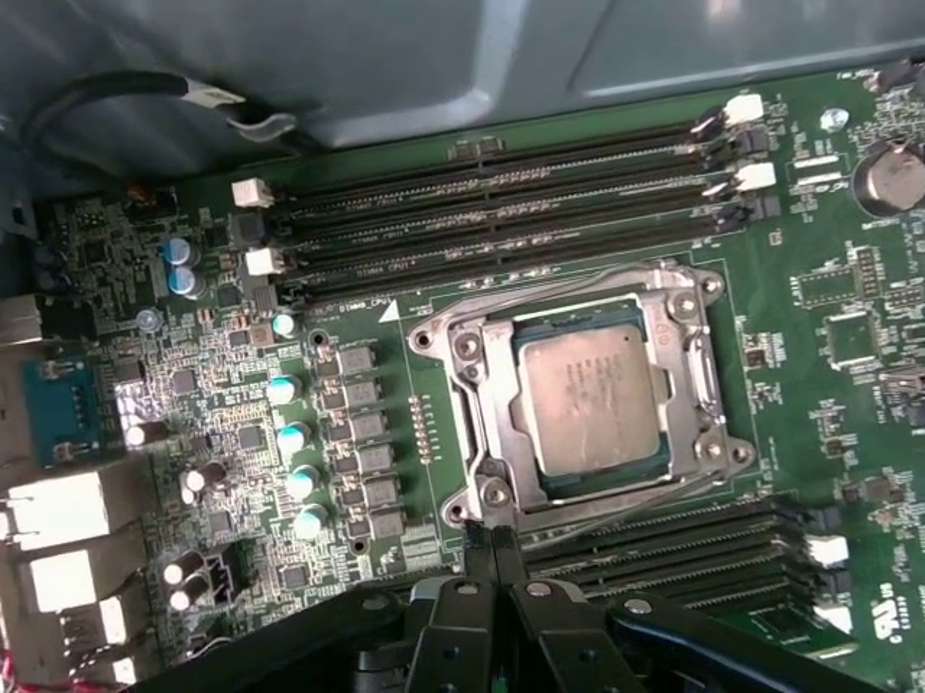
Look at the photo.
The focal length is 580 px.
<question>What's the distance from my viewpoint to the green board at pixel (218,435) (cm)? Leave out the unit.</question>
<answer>18.0</answer>
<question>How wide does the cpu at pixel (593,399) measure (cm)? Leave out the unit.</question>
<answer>4.1</answer>
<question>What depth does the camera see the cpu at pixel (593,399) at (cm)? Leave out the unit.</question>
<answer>17.8</answer>
